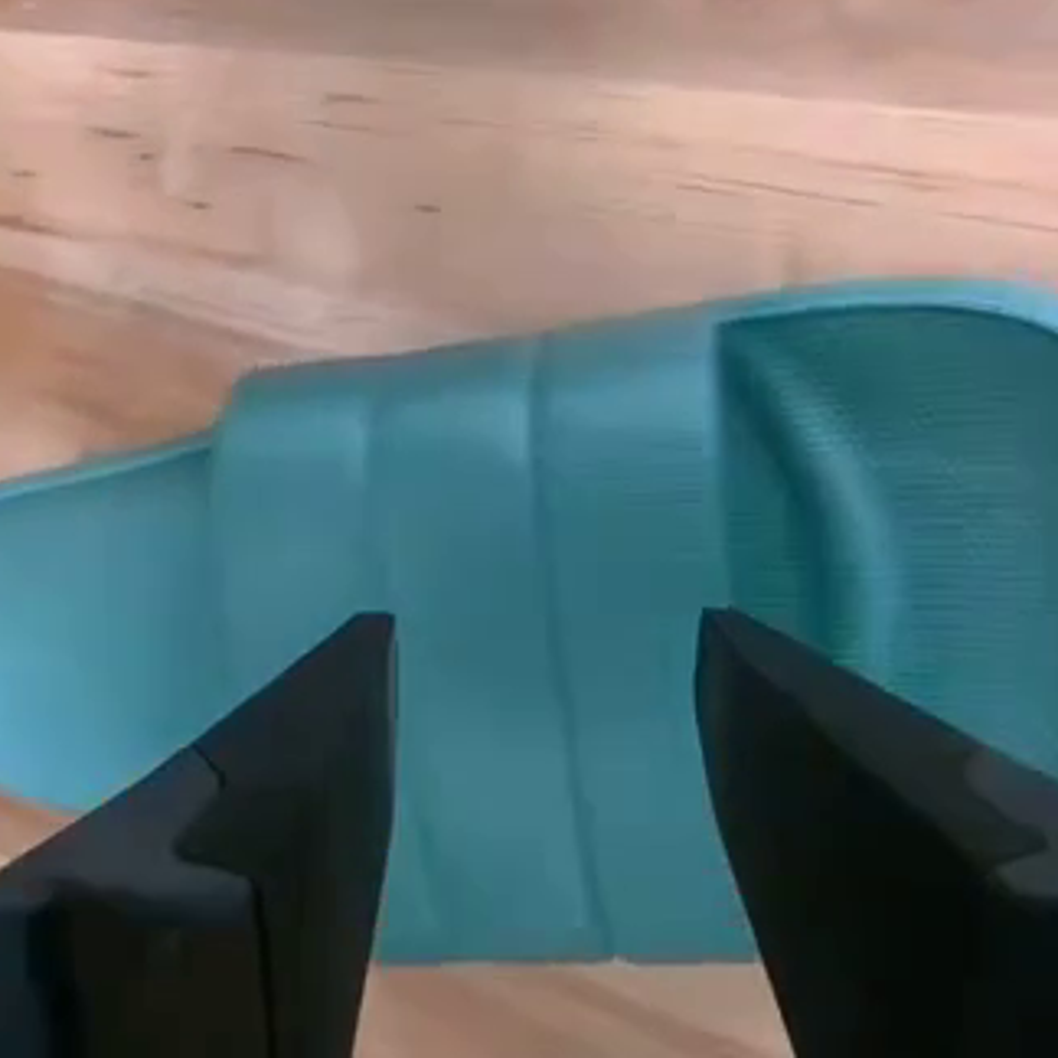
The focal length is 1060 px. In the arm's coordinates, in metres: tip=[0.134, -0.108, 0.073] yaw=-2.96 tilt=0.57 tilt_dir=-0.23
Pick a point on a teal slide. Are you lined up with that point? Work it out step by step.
Teal slide: at (873, 458)
Where the gripper would land: (683, 579)
Gap right in the picture ≈ 0.018 m
Gap up in the picture ≈ 0.015 m
Picture right, in the arm's axes = (cos(yaw), sin(yaw)) = (cos(-2.96), sin(-2.96)) = (-0.984, -0.181)
Picture up, in the arm's axes = (-sin(yaw), cos(yaw)) = (0.181, -0.984)
Move = gap right × picture right + gap up × picture up = 0.018 × (-0.984, -0.181) + 0.015 × (0.181, -0.984) = (-0.015, -0.018) m
Target = tip + move = (0.134, -0.108) + (-0.015, -0.018) = (0.119, -0.126) m
Length of the move = √((-0.015)² + (-0.018)²) = 0.023 m
Lined up (within 0.02 m)? 0.023 ≥ 0.02, so no
